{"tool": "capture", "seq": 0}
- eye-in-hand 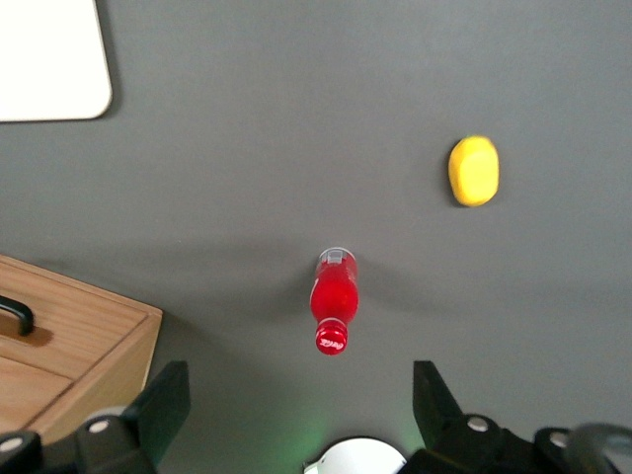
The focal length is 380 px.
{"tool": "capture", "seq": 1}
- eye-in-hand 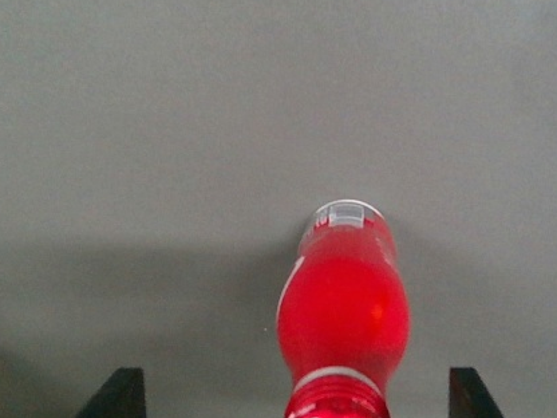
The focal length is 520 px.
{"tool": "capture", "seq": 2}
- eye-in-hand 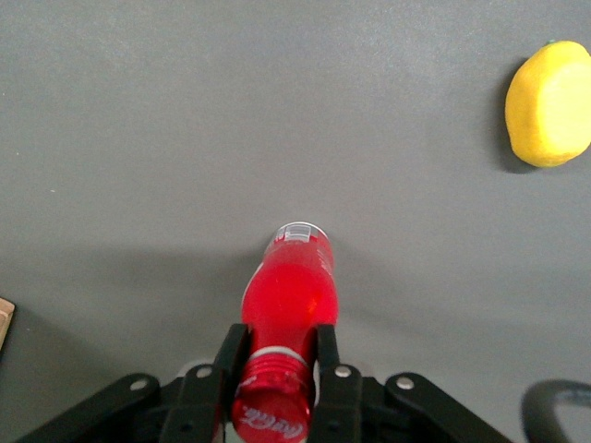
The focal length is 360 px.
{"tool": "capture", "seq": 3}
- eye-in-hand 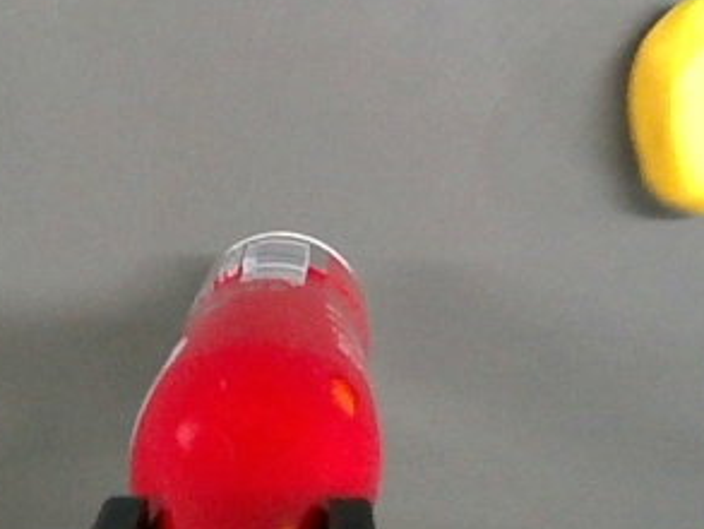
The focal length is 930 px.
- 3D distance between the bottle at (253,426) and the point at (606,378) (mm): 273
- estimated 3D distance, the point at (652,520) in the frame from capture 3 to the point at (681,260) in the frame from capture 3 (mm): 117
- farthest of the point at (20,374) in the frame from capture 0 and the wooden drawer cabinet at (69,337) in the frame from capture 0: wooden drawer cabinet at (69,337) in the frame from capture 0
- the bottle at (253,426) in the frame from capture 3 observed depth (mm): 159
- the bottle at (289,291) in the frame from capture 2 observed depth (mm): 155
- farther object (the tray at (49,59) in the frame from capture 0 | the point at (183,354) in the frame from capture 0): point at (183,354) in the frame from capture 0
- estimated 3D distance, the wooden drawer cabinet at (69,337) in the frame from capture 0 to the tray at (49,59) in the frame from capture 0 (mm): 330
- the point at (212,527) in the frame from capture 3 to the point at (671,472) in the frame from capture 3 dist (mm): 320
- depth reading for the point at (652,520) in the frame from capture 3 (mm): 419
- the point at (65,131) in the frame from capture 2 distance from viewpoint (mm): 277
